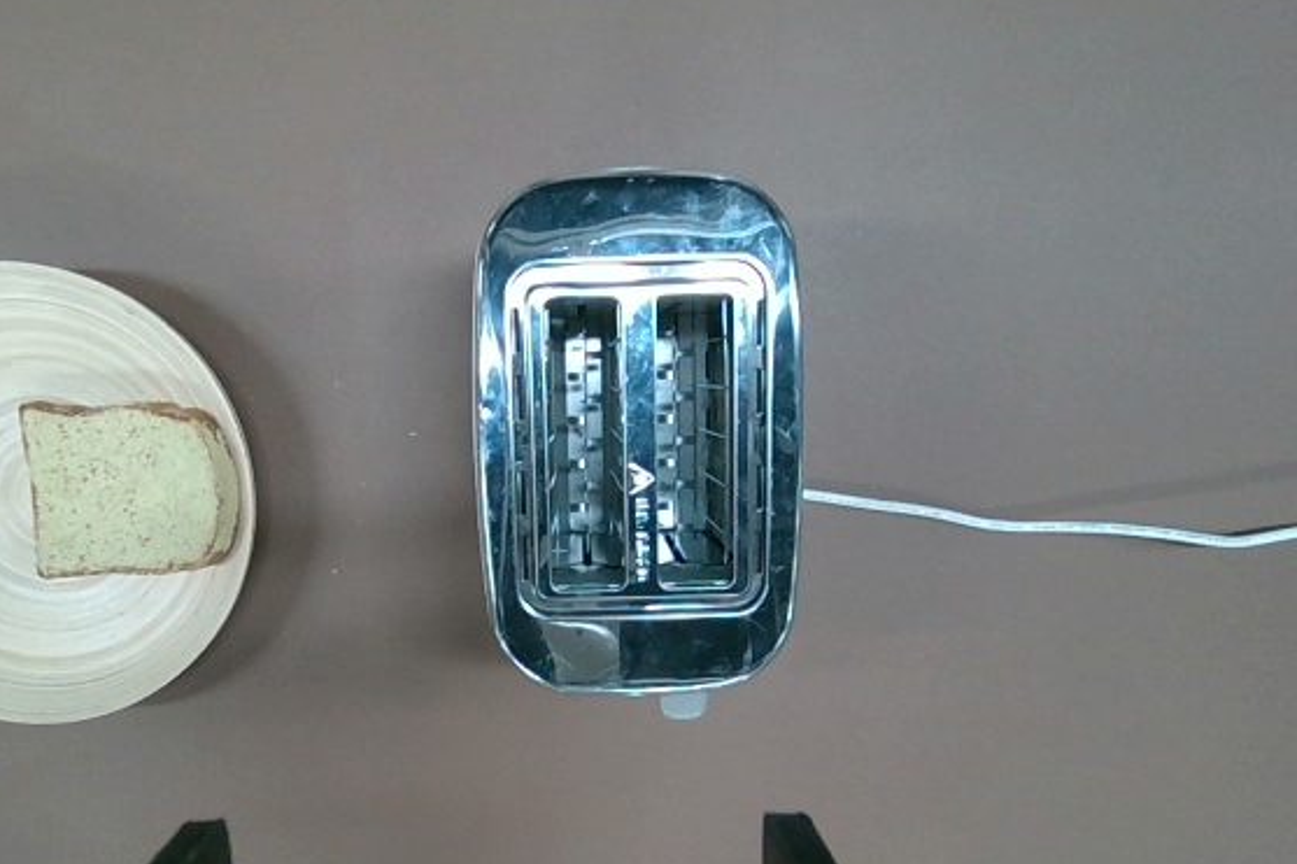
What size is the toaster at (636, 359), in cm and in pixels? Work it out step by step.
Actual size: about 24.7 cm
Edge pixels: (633, 170), (644, 692)
Apparent size = sqrt((644 - 633)^2 + (692 - 170)^2) = 522 px
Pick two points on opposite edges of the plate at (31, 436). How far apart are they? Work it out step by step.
Actual size: about 30.0 cm
Edge pixels: (31, 266), (31, 720)
Apparent size = 720 - 266 = 454 px
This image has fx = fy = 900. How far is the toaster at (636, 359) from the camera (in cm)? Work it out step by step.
Distance from the camera = focal length * actual size / apparent size = 900 * 24.7 / 522 = 42.6 cm
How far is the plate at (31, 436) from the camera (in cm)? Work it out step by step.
Distance from the camera = focal length * actual size / apparent size = 900 * 30.0 / 454 = 59.5 cm
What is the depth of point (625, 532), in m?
0.432
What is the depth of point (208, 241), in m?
0.595
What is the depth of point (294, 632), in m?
0.630
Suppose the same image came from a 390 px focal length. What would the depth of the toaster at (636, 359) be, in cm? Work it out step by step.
Distance from the camera = focal length * actual size / apparent size = 390 * 24.7 / 522 = 18.5 cm
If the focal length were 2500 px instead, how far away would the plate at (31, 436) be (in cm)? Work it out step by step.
Distance from the camera = focal length * actual size / apparent size = 2500 * 30.0 / 454 = 165.2 cm
